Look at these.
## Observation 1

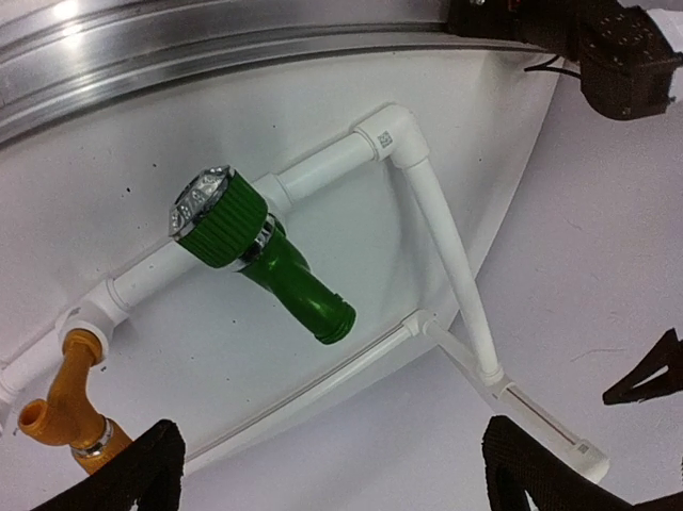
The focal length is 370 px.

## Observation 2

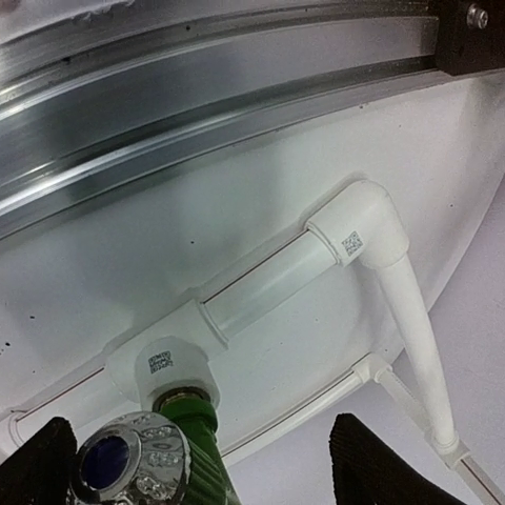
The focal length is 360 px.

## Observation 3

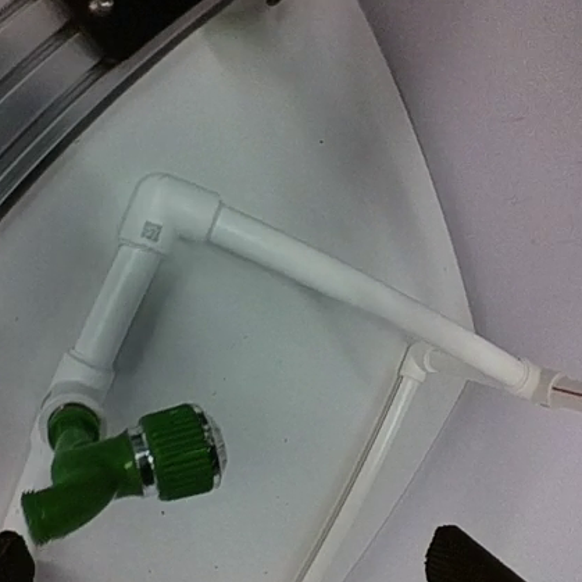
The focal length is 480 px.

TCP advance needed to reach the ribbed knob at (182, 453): 7.4 cm
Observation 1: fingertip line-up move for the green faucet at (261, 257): left: 3.1 cm, then up: 2.2 cm
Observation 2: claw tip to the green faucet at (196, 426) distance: 5.7 cm
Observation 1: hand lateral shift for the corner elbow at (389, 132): right: 4.1 cm
